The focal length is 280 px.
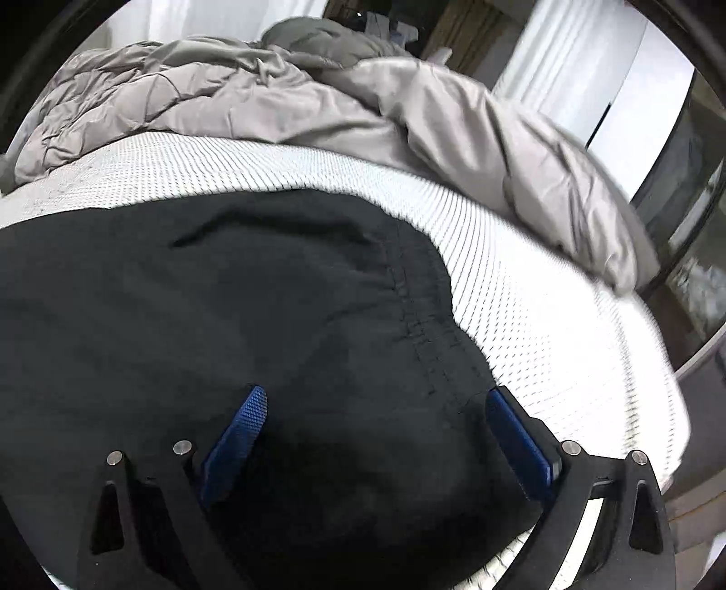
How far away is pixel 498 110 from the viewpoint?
1.111 feet

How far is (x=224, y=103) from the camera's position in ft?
1.167

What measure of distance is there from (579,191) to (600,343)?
0.247m

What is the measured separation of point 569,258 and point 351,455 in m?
0.473

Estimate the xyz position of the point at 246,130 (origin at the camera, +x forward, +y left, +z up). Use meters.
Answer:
(0.373, 0.214, 0.304)

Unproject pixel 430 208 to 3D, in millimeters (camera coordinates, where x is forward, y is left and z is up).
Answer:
(352, -78, 133)

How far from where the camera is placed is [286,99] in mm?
372

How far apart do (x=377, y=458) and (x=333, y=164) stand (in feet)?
1.292

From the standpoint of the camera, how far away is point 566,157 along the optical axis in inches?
12.77

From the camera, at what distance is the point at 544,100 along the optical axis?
100.8cm

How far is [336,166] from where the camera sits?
0.376m

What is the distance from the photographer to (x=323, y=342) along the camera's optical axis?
0.138 metres

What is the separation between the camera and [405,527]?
0.087 m

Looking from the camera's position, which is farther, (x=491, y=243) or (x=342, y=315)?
(x=491, y=243)

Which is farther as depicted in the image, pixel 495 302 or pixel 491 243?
pixel 491 243

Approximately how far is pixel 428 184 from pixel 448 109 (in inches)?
5.54

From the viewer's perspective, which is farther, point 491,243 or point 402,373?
point 491,243
